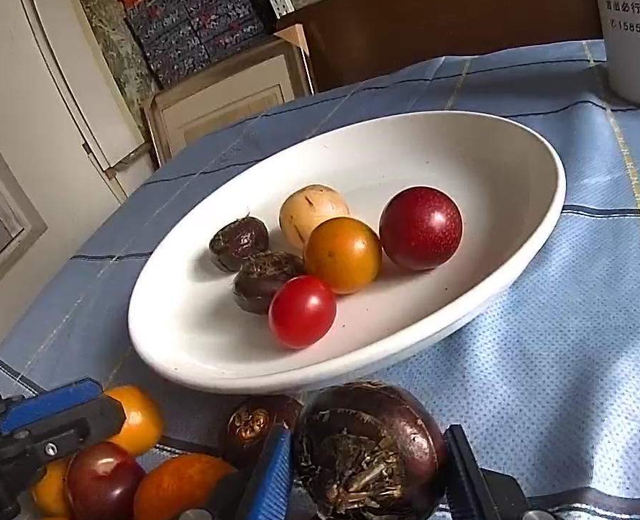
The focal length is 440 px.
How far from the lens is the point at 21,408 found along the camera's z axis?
0.577 feet

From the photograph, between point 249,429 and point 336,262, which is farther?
point 336,262

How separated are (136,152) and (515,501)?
1.651 meters

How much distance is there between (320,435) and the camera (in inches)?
4.16

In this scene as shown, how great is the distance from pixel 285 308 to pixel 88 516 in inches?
4.89

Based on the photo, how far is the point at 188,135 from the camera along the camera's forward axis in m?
1.417

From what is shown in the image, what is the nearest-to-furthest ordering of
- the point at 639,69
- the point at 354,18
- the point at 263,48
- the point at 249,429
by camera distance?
the point at 249,429 < the point at 639,69 < the point at 354,18 < the point at 263,48

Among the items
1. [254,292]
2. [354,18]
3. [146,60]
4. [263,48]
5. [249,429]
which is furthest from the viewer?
[146,60]

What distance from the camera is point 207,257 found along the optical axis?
310 millimetres

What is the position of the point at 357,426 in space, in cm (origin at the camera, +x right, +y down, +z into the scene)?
(0.9, 4.0, 10.2)

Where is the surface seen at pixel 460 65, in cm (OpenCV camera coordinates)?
(17.6, -26.3, 52.6)

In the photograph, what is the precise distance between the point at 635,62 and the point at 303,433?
38.2 centimetres

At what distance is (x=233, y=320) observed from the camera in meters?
0.242

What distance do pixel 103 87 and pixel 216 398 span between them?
4.980ft

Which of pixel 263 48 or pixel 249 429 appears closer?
pixel 249 429

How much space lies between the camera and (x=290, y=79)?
1198mm

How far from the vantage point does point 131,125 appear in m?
1.469

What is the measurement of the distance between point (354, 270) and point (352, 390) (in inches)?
3.66

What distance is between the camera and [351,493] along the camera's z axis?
0.305ft

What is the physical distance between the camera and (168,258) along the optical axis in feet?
0.967

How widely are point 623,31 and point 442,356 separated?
32.6cm

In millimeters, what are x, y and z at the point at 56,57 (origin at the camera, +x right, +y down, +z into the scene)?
(-887, -702, 1179)

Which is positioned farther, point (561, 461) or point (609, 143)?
point (609, 143)
